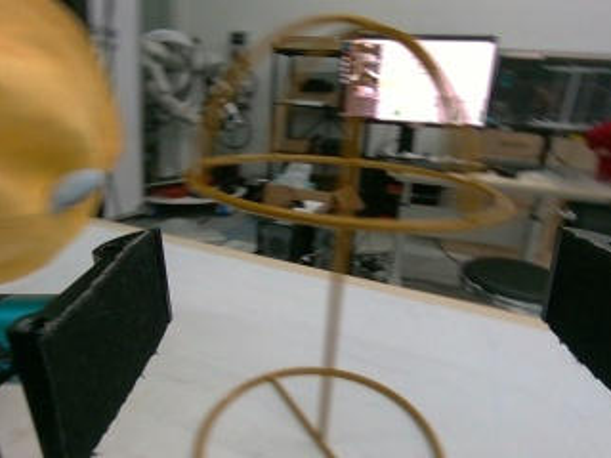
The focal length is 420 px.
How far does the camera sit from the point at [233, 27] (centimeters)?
Along the camera's viewing axis, the point at [233, 27] is 343.9 cm out.
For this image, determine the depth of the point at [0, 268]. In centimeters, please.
Looking through the camera, the point at [0, 268] is about 23.9 cm away.
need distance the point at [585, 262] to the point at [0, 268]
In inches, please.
A string stretched from the point at [585, 262] to the point at [0, 268] would measure 11.0 in.
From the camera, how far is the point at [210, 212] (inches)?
From the lens, the point at [210, 212] is about 123.3 in away.
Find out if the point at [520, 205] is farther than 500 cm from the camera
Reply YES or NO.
NO.
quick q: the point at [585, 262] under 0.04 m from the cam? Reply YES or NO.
NO.
